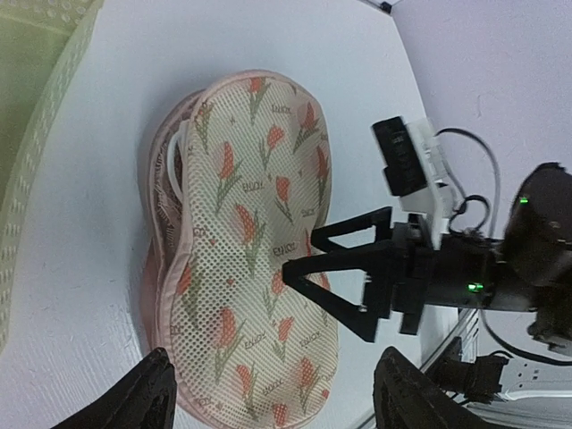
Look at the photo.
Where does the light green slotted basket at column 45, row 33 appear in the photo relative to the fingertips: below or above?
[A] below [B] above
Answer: B
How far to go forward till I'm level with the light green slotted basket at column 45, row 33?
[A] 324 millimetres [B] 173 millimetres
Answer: B
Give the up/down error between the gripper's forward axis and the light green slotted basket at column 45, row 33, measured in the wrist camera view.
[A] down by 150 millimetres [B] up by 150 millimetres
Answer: B
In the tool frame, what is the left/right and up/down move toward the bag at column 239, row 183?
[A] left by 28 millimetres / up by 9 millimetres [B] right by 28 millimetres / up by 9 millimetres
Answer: A
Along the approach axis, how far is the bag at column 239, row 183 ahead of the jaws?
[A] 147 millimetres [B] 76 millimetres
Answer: A
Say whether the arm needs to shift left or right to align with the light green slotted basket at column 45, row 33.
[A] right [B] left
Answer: B
